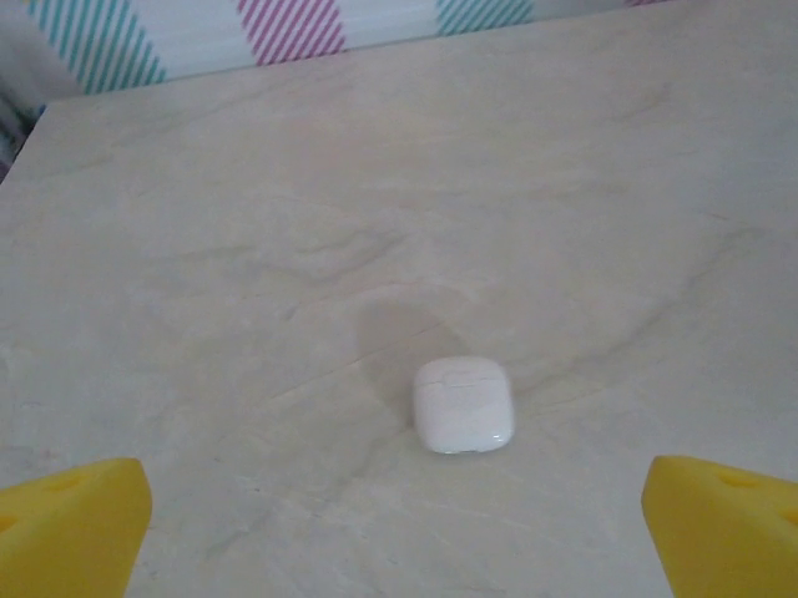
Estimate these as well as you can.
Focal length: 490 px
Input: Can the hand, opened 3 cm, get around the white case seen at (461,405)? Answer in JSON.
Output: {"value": false}
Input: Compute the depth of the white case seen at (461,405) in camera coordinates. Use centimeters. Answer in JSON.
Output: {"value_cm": 22}
